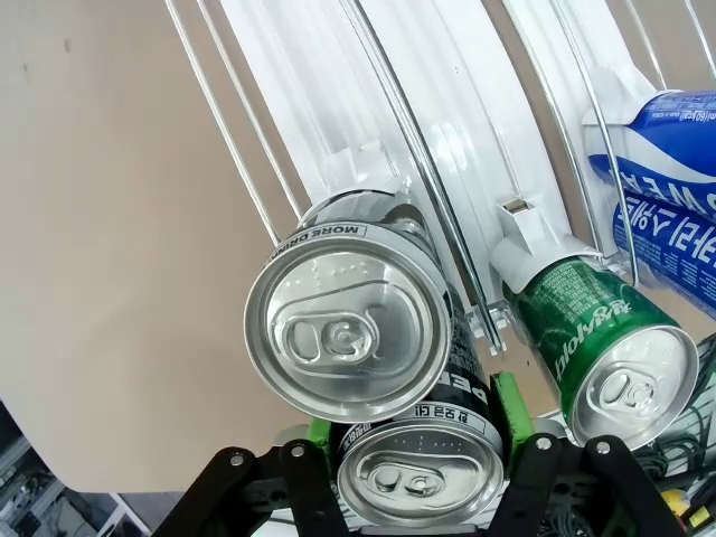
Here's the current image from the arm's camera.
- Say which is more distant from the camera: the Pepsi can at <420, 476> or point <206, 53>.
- Point <206, 53>
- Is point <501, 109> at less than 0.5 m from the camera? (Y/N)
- Y
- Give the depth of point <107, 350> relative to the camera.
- About 30.1 cm
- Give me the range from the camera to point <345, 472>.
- About 10.8 cm
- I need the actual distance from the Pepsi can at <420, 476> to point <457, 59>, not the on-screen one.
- About 20.1 cm
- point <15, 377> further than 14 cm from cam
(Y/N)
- Y
